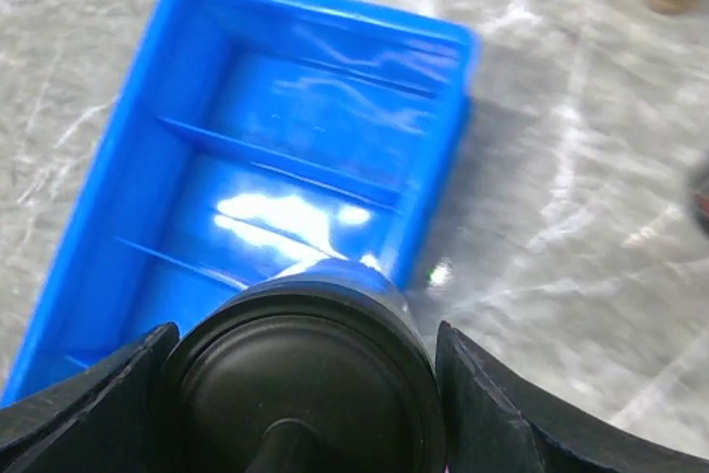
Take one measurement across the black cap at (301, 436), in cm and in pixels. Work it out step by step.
Real span ≈ 5.9 cm
Endpoints: (150, 436), (443, 436)
Span in pixels = 443 - 150 = 293 px
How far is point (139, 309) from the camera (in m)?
0.434
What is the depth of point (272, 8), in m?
0.353
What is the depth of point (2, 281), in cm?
47.5
